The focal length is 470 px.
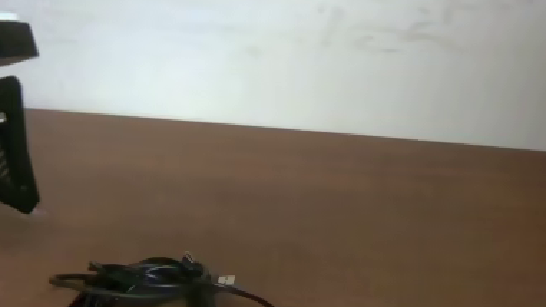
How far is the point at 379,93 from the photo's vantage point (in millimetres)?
595

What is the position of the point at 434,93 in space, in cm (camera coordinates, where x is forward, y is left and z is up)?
(58.8, -20.4, 7.4)

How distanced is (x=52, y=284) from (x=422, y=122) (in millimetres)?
466

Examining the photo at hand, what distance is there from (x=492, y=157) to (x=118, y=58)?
0.491 meters

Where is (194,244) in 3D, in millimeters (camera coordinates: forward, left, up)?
(394, 67, -78)

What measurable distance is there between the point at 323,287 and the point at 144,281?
0.134 meters

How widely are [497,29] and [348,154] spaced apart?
0.737 feet

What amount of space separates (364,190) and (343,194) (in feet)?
0.090

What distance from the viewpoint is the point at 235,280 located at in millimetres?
356

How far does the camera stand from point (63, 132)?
0.583 m

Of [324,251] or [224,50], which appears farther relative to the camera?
[224,50]

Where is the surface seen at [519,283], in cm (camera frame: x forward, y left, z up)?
(36.8, -20.0, -10.5)

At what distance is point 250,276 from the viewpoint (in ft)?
1.186

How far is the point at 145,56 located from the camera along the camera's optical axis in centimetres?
60.2

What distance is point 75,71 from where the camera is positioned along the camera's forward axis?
619 mm

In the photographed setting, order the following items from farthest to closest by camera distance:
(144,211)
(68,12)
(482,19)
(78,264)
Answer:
(68,12)
(482,19)
(144,211)
(78,264)

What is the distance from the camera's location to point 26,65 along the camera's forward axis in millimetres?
622

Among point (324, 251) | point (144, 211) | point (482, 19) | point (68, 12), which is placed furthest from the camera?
point (68, 12)

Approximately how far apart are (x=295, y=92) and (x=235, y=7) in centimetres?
12.6

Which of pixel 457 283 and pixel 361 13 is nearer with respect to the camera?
pixel 457 283

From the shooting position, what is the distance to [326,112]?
612mm

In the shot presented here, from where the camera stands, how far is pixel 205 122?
0.635 meters

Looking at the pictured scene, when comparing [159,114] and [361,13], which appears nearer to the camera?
[361,13]
